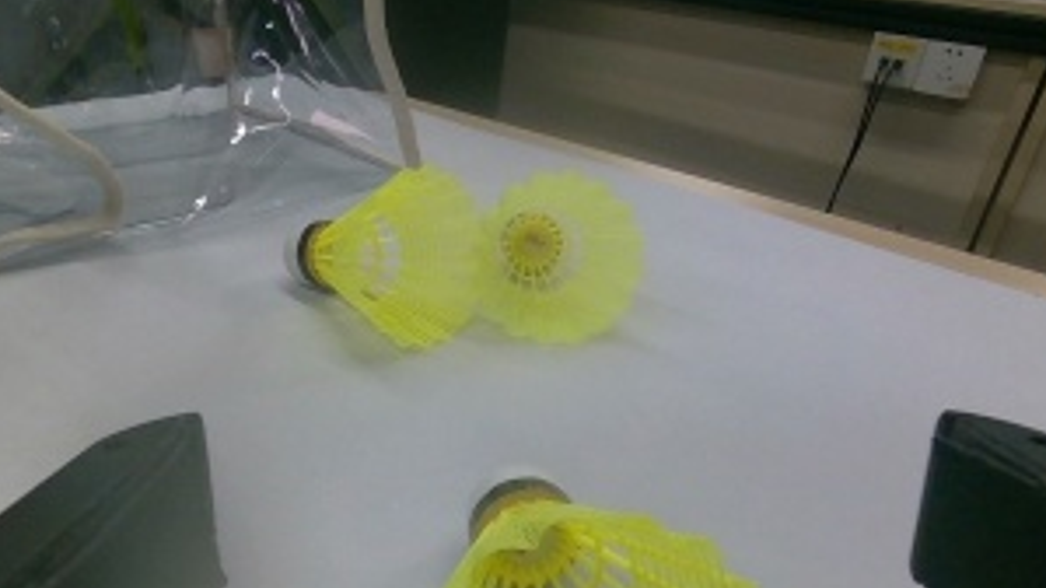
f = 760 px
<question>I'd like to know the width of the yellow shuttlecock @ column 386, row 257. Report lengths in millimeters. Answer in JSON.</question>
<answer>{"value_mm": 56}</answer>
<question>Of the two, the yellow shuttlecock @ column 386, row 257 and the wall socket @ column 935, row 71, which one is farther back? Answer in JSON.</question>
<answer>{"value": "wall socket"}</answer>
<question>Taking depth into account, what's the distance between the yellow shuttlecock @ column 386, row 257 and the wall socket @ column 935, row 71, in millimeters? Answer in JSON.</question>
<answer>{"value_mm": 1271}</answer>
